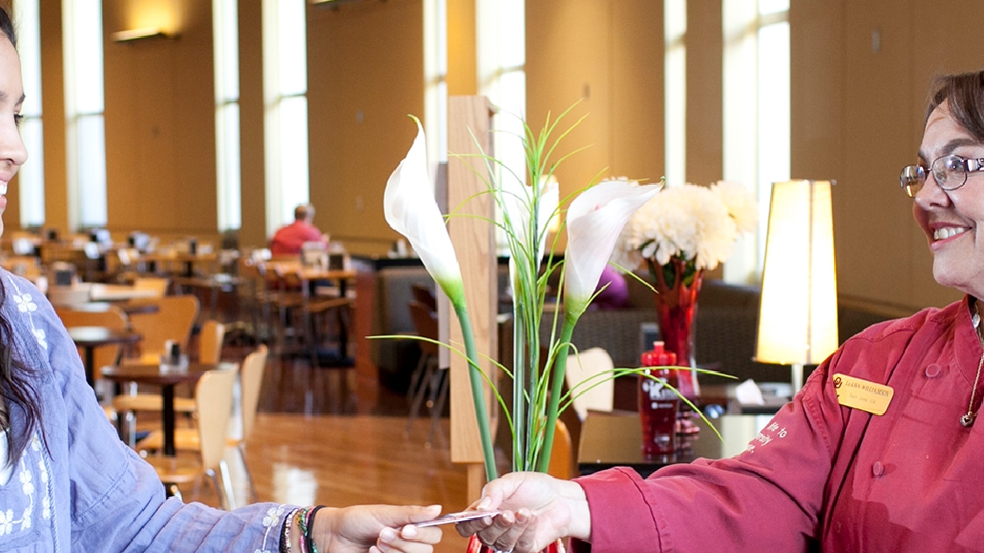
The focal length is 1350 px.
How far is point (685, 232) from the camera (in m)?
2.941
